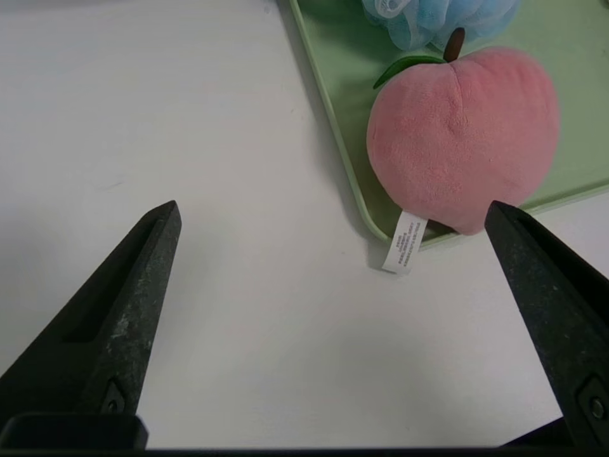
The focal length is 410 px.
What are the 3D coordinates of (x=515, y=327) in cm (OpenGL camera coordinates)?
(15.1, -7.0, -29.4)

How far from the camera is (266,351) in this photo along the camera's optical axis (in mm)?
258

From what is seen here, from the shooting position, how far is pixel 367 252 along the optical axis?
0.927ft

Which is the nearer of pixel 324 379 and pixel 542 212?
pixel 324 379

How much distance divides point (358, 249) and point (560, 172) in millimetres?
179

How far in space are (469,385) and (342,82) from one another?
0.23 m

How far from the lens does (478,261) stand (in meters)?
0.30

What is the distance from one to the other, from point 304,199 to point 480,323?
0.497ft

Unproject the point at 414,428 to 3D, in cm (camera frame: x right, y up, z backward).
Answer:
(7.1, -13.0, -26.7)

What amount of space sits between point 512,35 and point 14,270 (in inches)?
15.98

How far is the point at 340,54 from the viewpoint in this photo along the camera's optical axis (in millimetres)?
306

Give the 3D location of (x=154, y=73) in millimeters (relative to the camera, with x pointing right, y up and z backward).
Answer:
(-103, 106, -277)

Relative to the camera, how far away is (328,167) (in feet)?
0.95

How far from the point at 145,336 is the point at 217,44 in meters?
0.25

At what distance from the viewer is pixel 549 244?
0.10 meters

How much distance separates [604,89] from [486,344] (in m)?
0.24

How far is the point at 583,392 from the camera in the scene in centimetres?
8.1

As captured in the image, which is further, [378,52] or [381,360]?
[378,52]

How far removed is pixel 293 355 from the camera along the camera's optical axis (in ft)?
0.85

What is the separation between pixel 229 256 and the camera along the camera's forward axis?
0.866ft

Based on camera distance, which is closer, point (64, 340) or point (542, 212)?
point (64, 340)

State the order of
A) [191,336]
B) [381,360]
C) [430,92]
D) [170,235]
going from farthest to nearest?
[381,360] > [191,336] > [430,92] > [170,235]

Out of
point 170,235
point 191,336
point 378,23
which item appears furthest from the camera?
point 378,23
